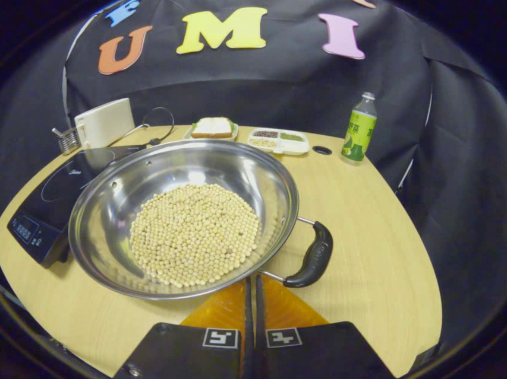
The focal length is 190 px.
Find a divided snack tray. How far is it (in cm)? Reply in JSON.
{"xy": [279, 140], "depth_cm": 48.1}
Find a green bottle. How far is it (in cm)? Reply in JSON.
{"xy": [359, 128], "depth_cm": 35.9}
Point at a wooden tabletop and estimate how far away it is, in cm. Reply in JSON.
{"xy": [380, 264], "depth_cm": 20.6}
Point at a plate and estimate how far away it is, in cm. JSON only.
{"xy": [234, 134], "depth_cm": 50.3}
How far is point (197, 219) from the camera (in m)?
0.235
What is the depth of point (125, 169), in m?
0.243
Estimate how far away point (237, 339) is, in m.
0.063
